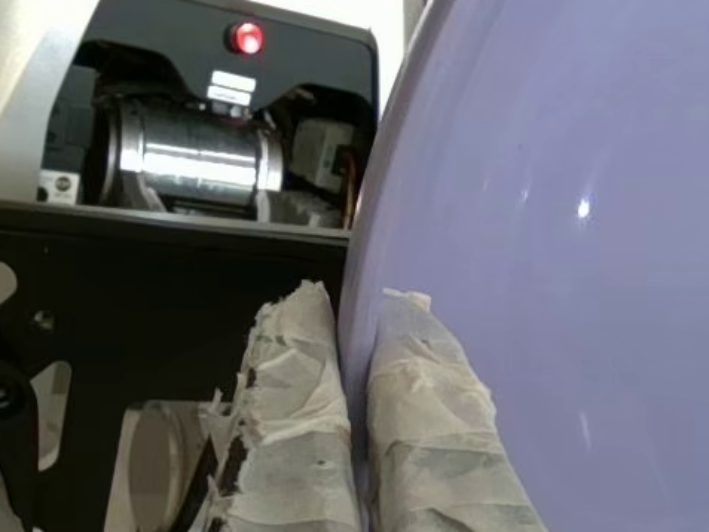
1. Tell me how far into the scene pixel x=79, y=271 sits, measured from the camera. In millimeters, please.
Around 237 mm.
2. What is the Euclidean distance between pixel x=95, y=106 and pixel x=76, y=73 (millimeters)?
Roughly 58 mm.
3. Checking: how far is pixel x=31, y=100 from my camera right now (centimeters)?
The camera is 78.2 cm from pixel x=31, y=100.
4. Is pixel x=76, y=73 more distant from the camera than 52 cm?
yes
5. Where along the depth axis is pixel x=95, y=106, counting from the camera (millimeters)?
Depth: 875 mm.
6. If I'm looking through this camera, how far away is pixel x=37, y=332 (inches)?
The camera is 9.5 in from pixel x=37, y=332.
